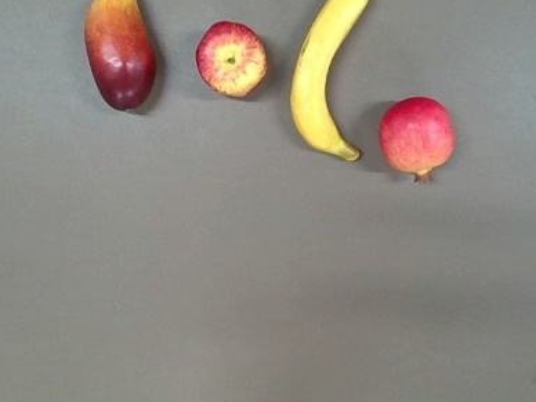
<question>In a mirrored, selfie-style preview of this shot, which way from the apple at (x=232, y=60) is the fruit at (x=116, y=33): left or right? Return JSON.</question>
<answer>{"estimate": "right"}</answer>
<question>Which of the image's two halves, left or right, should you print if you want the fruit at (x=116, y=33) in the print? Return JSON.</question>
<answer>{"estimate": "left"}</answer>
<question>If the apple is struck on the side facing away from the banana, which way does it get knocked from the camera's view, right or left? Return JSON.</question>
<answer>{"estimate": "right"}</answer>
